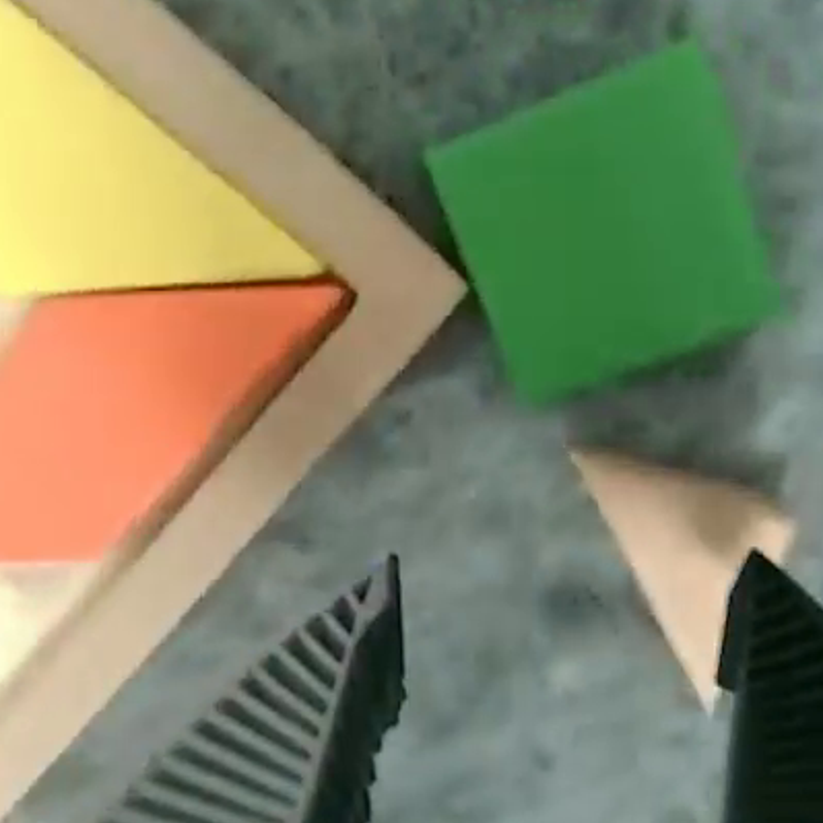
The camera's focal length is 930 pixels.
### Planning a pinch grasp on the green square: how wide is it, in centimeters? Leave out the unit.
3.5

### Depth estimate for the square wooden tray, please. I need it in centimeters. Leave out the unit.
11.5

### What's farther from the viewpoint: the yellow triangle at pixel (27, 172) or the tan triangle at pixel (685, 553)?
tan triangle

